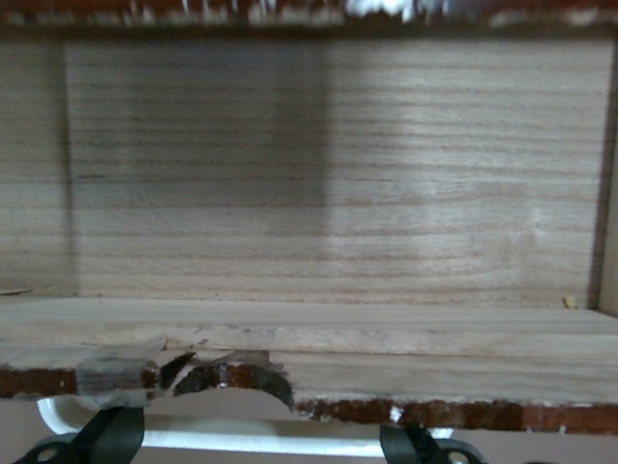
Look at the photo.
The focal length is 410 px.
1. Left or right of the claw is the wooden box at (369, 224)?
right
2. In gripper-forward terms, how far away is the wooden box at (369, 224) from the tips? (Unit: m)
roughly 0.024 m
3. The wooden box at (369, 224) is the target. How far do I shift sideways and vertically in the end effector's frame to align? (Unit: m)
0.047 m right and 0.074 m up
